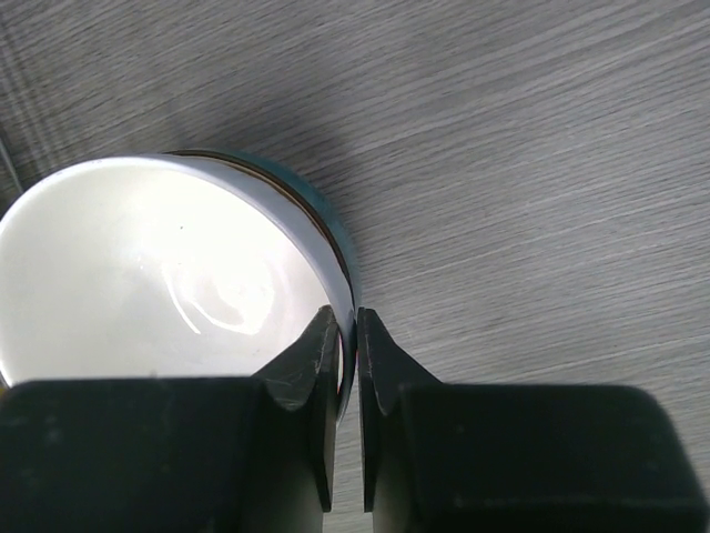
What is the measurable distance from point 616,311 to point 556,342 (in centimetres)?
3.1

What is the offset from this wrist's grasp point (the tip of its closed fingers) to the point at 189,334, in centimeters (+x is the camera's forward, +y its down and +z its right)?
(3.3, 1.1, -6.8)

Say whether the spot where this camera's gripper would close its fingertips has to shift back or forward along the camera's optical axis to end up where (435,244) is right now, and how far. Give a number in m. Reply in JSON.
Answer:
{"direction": "forward", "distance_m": 0.058}

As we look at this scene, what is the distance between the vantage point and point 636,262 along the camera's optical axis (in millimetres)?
198

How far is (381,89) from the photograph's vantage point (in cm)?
19.1

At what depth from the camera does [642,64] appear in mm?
176

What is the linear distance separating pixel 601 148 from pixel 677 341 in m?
0.101

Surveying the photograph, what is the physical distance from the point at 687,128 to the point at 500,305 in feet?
0.354

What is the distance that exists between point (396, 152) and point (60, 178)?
0.427 ft

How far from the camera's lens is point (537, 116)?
186mm

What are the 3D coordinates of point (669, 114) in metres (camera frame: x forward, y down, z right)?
(0.180, -0.063, 0.131)

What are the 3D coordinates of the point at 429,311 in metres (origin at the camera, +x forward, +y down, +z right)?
(0.218, 0.023, 0.037)

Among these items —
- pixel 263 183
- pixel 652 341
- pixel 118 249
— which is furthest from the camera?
pixel 652 341

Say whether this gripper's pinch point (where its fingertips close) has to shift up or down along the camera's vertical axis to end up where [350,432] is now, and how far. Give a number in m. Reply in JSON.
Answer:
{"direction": "down", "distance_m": 0.076}

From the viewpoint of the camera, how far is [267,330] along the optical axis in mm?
191

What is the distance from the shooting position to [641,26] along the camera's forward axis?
0.172 metres

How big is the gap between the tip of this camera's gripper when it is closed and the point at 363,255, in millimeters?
69

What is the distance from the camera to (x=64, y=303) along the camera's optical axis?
14.9 cm

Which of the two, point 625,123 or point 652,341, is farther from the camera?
point 652,341

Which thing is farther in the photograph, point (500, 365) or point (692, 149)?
point (500, 365)

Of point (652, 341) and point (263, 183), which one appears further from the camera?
point (652, 341)

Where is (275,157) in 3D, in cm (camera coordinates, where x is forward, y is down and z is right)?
(20.5, -5.2, -3.8)

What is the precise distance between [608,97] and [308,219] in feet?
0.466

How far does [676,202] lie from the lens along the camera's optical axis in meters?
0.189

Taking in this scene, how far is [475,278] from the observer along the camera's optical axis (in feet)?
0.689

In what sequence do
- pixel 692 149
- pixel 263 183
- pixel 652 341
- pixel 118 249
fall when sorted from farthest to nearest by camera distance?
pixel 652 341 → pixel 692 149 → pixel 118 249 → pixel 263 183

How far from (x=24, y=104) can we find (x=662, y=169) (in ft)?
0.987
